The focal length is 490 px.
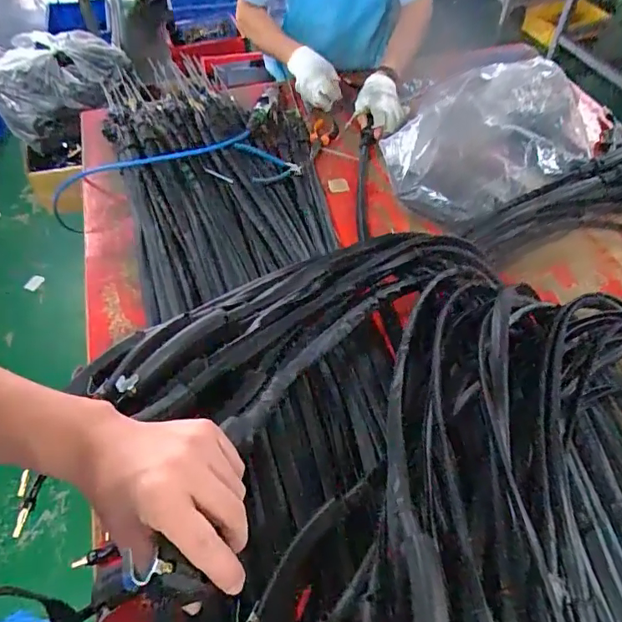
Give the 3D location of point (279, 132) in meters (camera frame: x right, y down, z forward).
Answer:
(-0.071, -0.403, 1.111)

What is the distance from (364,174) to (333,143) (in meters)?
0.17

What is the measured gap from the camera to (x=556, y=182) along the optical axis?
954 mm

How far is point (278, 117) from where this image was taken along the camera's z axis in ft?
3.78

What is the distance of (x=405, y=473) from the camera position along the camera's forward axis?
60.6cm

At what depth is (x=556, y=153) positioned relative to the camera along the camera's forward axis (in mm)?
965

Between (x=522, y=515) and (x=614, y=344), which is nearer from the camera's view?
(x=522, y=515)

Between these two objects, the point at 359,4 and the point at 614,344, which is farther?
the point at 359,4

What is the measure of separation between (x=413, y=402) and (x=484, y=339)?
15.2cm

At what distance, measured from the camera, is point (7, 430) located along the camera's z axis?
14.22 inches

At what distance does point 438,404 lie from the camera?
2.141ft

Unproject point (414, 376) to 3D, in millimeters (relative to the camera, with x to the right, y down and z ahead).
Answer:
(137, 87, 653)

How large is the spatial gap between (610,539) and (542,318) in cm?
30.1

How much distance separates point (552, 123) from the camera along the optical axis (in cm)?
105.4

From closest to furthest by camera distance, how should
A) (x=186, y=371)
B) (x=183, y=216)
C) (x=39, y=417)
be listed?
1. (x=39, y=417)
2. (x=186, y=371)
3. (x=183, y=216)

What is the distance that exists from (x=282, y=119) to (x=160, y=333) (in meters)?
0.66

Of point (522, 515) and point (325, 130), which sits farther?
point (325, 130)

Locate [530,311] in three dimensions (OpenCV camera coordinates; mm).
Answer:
(330, 1, 740)

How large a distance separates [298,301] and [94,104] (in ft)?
3.20

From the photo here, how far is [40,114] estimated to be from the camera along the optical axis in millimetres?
1325

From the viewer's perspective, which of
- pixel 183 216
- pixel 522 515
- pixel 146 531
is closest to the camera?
pixel 146 531

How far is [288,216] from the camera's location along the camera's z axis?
3.196ft

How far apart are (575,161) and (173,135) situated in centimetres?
81.6
